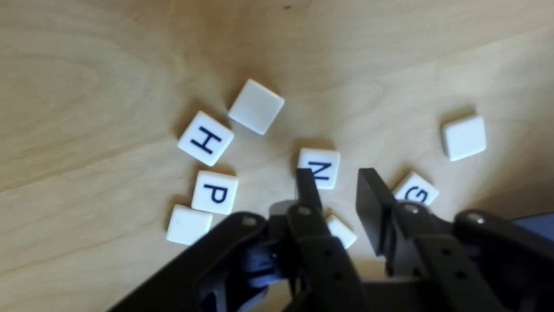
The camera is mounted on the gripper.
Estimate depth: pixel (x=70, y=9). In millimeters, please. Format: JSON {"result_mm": 144}
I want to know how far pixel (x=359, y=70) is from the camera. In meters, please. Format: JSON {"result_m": 0.168}
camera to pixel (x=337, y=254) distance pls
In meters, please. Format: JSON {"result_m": 0.098}
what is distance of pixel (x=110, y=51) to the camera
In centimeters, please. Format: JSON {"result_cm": 15.2}
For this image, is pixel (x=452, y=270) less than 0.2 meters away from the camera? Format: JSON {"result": true}
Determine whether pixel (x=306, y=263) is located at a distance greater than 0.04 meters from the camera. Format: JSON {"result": true}
